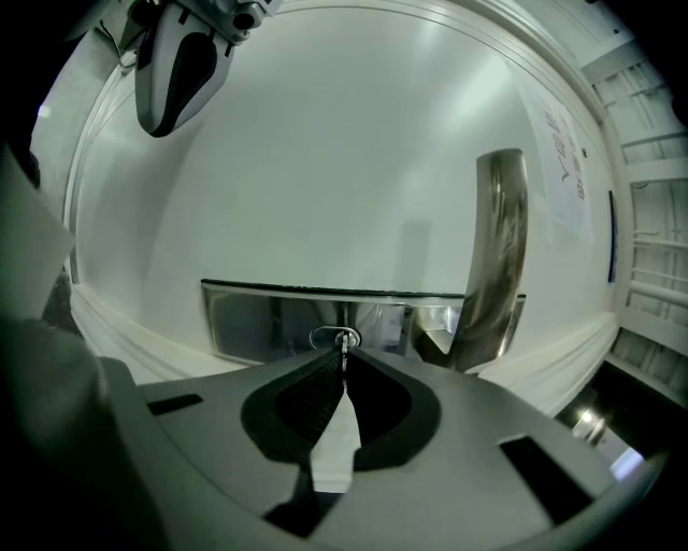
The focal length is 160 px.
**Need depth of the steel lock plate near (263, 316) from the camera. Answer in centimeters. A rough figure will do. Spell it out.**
thirteen centimetres

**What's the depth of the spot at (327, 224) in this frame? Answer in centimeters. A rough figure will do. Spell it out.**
thirteen centimetres

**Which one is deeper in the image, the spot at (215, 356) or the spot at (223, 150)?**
the spot at (215, 356)

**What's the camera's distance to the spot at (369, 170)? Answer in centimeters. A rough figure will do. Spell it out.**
twelve centimetres

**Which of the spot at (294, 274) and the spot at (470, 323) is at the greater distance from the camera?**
the spot at (294, 274)

